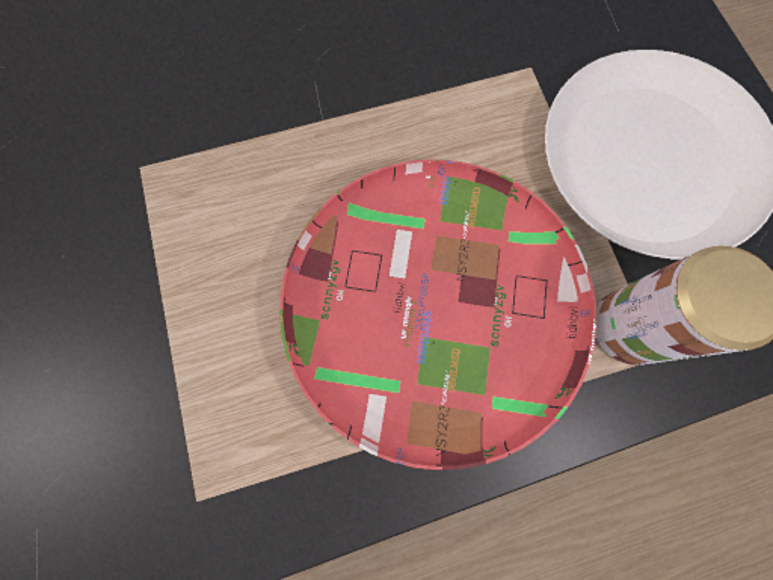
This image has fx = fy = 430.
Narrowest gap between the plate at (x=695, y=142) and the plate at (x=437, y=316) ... 1.9 cm
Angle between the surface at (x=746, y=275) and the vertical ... 90°
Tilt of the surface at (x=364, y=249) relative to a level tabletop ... 0°
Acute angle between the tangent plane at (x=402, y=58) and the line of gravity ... 90°
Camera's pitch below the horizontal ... 76°
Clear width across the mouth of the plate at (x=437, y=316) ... 25.2 cm
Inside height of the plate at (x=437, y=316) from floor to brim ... 2.6 cm
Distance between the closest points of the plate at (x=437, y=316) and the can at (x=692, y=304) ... 1.0 cm
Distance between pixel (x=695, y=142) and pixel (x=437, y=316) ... 30.9 cm
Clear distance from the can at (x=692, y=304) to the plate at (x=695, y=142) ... 2.5 cm
